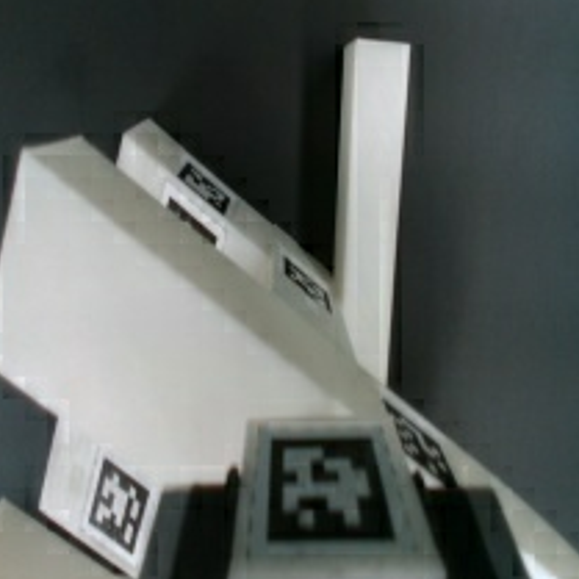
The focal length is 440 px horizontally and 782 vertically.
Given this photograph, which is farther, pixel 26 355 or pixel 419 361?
pixel 419 361

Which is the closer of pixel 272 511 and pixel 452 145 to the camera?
pixel 272 511

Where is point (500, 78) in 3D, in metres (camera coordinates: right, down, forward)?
(0.095, -0.053, 0.196)

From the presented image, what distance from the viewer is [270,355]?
0.103m

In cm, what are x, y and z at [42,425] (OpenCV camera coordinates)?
(-11.6, 3.6, 20.9)

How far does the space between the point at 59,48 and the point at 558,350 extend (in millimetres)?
243

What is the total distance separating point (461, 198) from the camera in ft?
0.665

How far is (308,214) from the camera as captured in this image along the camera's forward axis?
0.201 metres

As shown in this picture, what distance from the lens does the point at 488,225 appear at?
205 mm

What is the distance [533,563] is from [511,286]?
11.4 centimetres

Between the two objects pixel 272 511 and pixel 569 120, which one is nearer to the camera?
pixel 272 511

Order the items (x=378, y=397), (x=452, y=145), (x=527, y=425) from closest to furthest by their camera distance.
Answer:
1. (x=378, y=397)
2. (x=452, y=145)
3. (x=527, y=425)

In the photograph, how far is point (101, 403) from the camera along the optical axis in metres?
0.103

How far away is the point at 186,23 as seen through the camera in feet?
0.616

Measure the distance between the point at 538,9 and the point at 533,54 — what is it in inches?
0.42

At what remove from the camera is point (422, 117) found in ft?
0.647

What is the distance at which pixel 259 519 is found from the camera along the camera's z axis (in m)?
0.067

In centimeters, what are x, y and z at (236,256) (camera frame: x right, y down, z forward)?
(-2.0, -0.7, 16.9)

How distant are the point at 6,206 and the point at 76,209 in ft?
0.413

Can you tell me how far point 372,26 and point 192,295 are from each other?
126mm

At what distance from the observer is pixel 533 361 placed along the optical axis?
21.5 centimetres

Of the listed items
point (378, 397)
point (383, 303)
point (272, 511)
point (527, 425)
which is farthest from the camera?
point (527, 425)

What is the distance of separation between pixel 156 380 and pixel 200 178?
89mm
